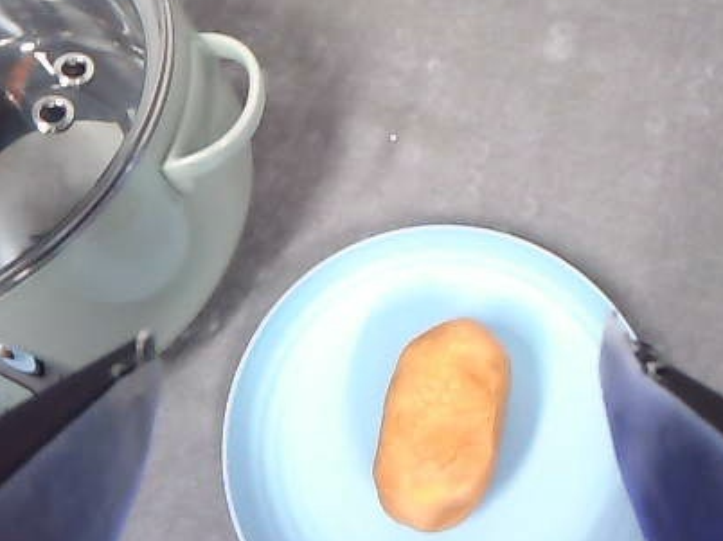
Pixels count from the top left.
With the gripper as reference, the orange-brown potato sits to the right.
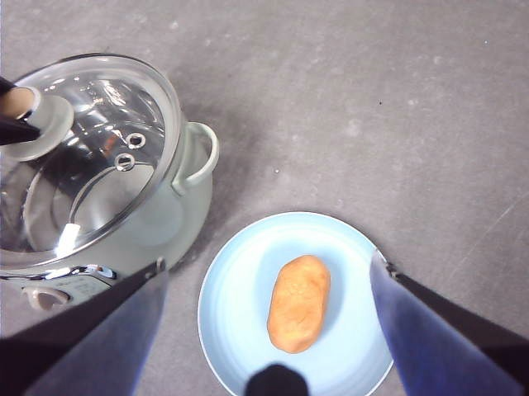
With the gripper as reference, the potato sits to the right.
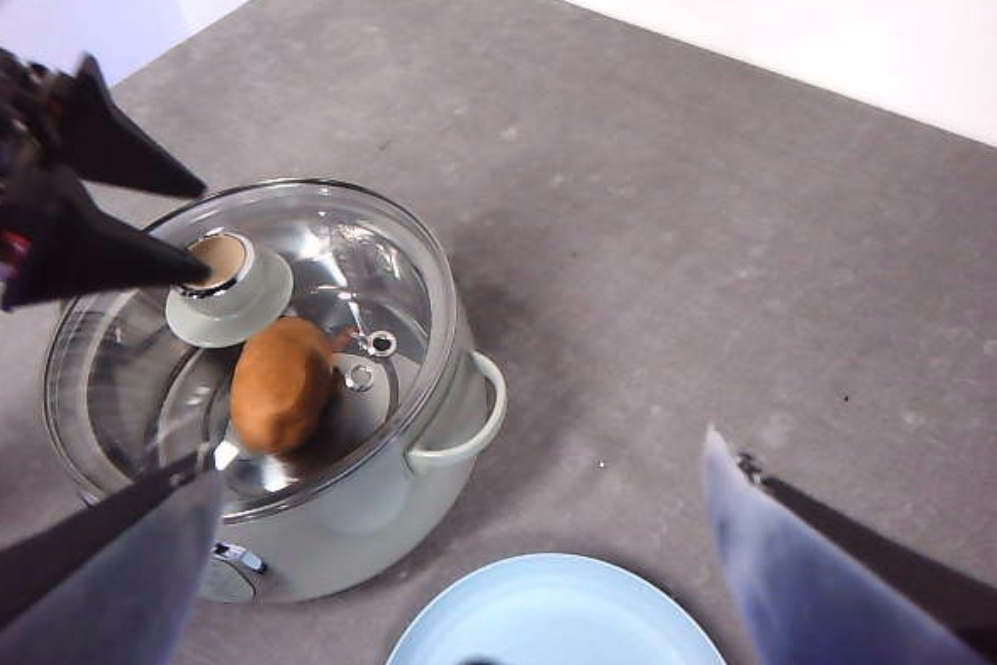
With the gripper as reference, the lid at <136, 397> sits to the left.
